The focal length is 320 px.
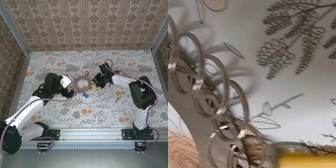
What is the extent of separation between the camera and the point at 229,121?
0.128m

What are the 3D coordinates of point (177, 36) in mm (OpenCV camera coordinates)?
(-28, -17, 116)

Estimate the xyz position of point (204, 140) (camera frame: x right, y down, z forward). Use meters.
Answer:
(-0.021, 0.026, 0.145)

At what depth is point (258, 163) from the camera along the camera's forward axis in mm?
137

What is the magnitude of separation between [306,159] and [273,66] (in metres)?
0.037

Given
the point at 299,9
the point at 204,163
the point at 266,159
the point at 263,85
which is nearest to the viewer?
the point at 299,9

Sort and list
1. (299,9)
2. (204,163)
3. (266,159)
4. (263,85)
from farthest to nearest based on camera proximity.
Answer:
(204,163), (266,159), (263,85), (299,9)

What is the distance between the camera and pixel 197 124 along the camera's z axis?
13.9cm

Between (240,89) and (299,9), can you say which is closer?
(299,9)

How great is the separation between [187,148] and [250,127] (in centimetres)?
4.7

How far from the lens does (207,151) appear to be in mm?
149

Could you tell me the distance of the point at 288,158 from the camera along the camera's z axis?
0.122 metres

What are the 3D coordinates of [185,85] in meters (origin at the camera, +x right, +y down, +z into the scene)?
(-0.027, 0.001, 0.128)

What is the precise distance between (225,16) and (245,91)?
29 mm

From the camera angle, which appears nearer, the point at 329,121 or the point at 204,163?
the point at 329,121

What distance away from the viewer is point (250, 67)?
109mm

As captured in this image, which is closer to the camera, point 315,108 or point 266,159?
point 315,108

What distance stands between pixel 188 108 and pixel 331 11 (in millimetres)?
75

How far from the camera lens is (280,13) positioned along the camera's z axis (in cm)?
9.2

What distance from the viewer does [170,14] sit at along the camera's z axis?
4.39 inches

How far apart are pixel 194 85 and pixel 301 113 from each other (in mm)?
42

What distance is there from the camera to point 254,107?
0.119m

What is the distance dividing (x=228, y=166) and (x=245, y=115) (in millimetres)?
37
